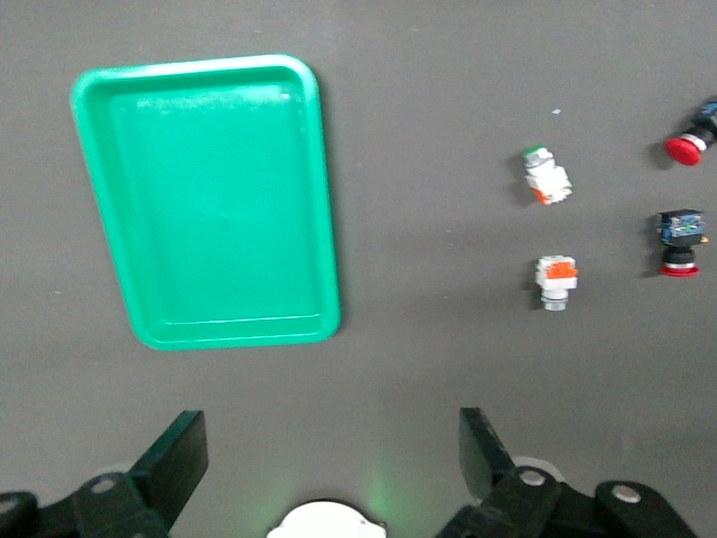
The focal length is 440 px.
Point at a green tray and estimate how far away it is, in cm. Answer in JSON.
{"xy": [205, 157], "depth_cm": 50.0}
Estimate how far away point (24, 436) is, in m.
0.639
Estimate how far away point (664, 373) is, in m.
0.585
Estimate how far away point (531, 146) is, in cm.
49.2
